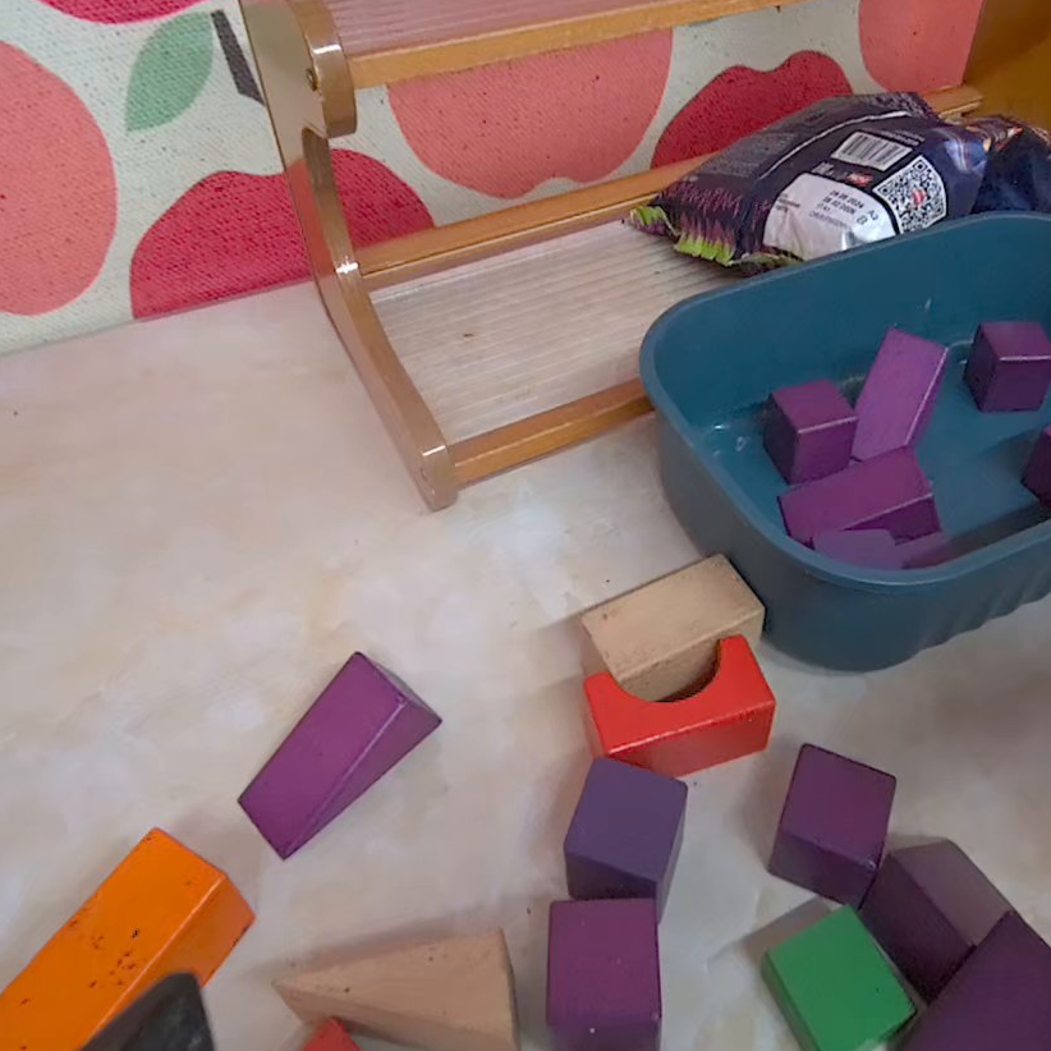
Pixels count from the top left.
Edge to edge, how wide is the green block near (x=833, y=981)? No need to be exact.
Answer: Looks like 32 mm.
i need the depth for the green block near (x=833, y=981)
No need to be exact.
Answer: I'd say 233 mm.
